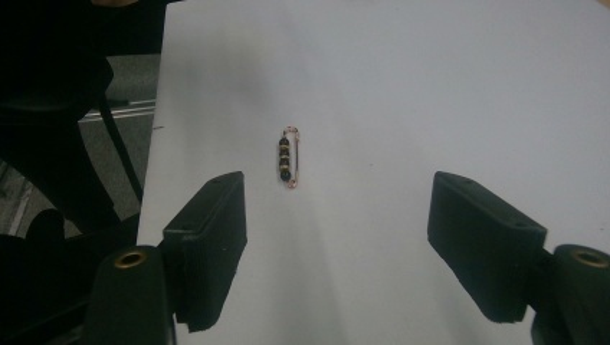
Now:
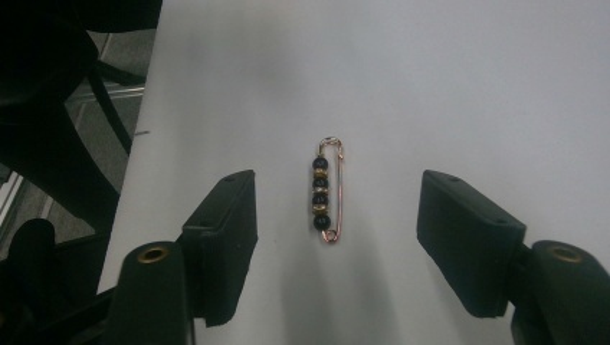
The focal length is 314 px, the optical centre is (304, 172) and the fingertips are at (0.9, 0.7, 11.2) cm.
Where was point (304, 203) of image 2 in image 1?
[274, 166]
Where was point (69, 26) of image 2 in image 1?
[94, 55]
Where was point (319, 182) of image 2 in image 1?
[284, 152]
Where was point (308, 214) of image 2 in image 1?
[276, 172]
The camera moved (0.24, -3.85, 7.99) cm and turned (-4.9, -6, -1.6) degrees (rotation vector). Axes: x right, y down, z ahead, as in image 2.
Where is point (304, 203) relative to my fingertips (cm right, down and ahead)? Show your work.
Same point in image 1: (274, 166)
Lens distortion: small
Corrected for the turn = (274, 166) rotated by (4.9, 6, 1.6) degrees = (307, 139)
Shift in y = 139 − 203 = -64 px
Pixels from centre = 139 − 172 = -33 px
Depth = (focal length × move down − pixels from centre × move ahead) ÷ shift = (314 × (-3.85) − (-33) × 7.99) ÷ (-64) = (-1208.9 − (-263.67)) ÷ (-64) = -945.23 ÷ (-64) = 14.8 cm
Right of the camera = (x − centre x) × depth ÷ focal length = (304 − 304) × 14.8 ÷ 314 = 0.0 cm
Down from the camera = (y − centre y) × depth ÷ focal length = (203 − 172) × 14.8 ÷ 314 = 1.5 cm
Offset = (right, down, depth) − fingertips = (0.0, 1.5, 14.8) − (0.9, 0.7, 11.2) = (-0.9, 0.8, 3.6) cm
Would closing now pinch that exact spot? no
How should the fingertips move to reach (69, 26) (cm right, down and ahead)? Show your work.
Same point in image 1: (94, 55)
Lens distortion: small
Corrected for the turn = (94, 55) rotated by (4.9, 6, 1.6) degrees = (136, 26)
Shift in x = 136 − 69 = 67 px
Pixels from centre = 136 − 304 = -168 px
Depth = (focal length × move right − pixels from centre × move ahead) ÷ shift = (314 × 0.24 − (-168) × 7.99) ÷ 67 = (75.36 − (-1342.32)) ÷ 67 = 1417.68 ÷ 67 = 21.2 cm
Right of the camera ≈ -16.0 cm
Down from the camera ≈ -10.0 cm
Offset = (right, down, depth) − fingertips = (-16.0, -10.0, 21.2) − (0.9, 0.7, 11.2) = (-16.9, -10.7, 10.0) cm
Would closing now pinch that exact spot? no
